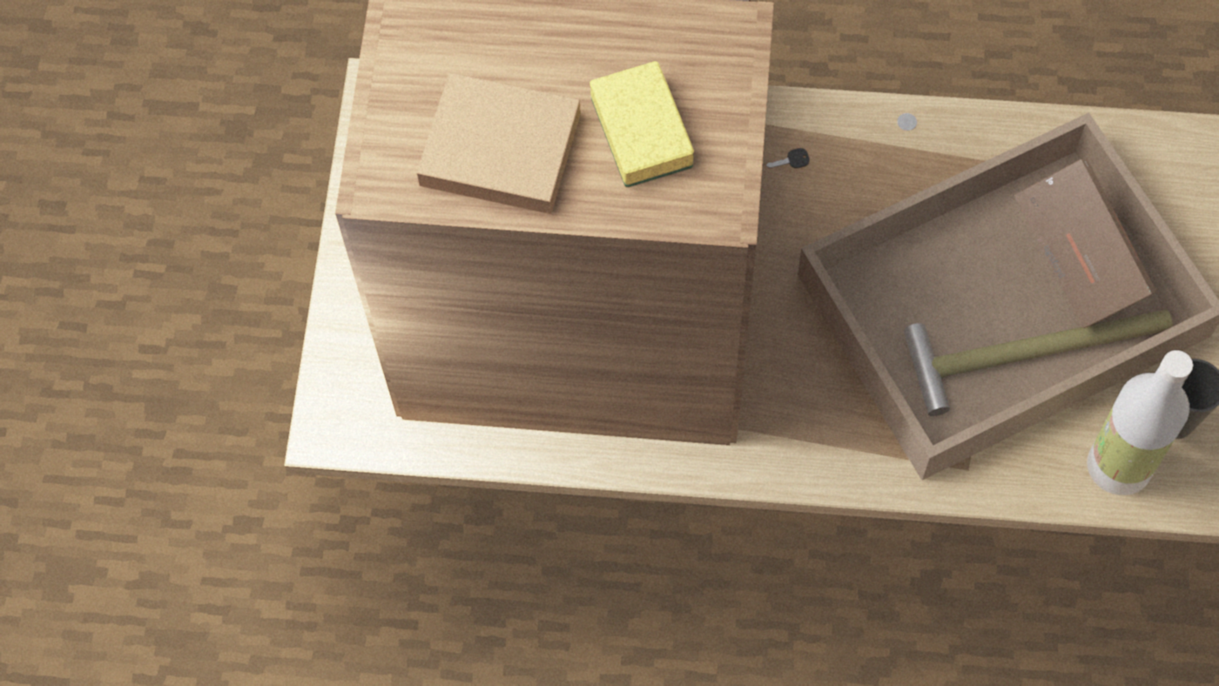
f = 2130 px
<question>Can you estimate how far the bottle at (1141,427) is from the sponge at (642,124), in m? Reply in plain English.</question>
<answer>The distance is about 0.67 meters.</answer>
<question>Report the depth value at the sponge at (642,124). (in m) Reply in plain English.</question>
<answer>2.04 meters from the camera.</answer>
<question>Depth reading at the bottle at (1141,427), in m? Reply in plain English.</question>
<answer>It's 2.30 meters away.</answer>
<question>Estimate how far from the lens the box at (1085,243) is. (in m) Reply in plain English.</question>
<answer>Somewhere near 2.49 meters.</answer>
